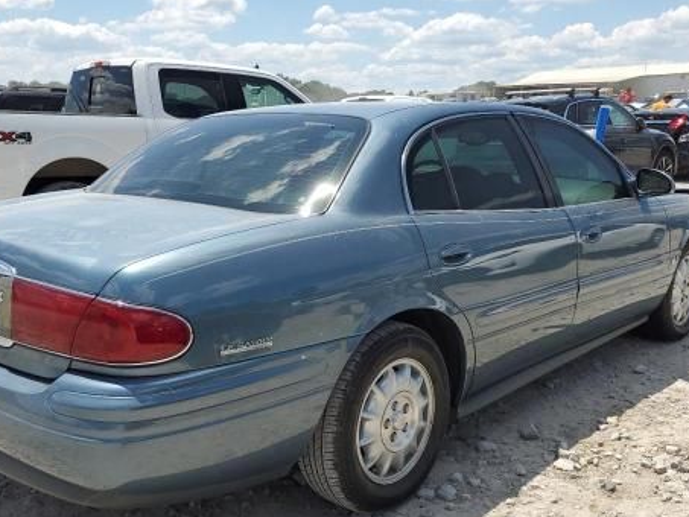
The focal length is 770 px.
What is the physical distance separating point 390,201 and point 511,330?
35.7 inches

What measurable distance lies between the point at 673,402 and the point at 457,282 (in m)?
1.81

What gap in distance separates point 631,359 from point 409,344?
2.47 metres

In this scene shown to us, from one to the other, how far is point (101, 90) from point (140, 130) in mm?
995

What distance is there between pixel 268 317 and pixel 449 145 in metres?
1.39

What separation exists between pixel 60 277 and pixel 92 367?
0.29 meters

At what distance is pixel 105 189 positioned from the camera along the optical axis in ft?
11.3

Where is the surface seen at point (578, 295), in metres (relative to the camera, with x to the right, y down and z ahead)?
(1.17, 0.19, 3.88)

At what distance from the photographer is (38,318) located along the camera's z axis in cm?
231

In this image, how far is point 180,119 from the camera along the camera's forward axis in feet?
25.1

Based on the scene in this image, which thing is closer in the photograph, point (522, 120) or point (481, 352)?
point (481, 352)

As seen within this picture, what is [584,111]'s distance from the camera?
12.5 m

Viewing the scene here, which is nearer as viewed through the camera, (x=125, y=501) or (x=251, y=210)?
(x=125, y=501)

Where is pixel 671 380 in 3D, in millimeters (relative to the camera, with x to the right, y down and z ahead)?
(1875, 704, 4469)

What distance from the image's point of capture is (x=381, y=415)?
285 centimetres

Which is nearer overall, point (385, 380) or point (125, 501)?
point (125, 501)

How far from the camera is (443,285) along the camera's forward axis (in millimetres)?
3022

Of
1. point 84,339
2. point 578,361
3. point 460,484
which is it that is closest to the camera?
point 84,339

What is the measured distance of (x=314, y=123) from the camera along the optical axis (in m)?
3.31

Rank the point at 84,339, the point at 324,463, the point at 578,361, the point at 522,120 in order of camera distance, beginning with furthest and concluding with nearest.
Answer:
the point at 578,361 → the point at 522,120 → the point at 324,463 → the point at 84,339

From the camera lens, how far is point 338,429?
2664 millimetres

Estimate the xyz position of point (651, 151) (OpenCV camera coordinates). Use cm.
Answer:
(530, -185, 1354)

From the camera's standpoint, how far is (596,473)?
337 cm
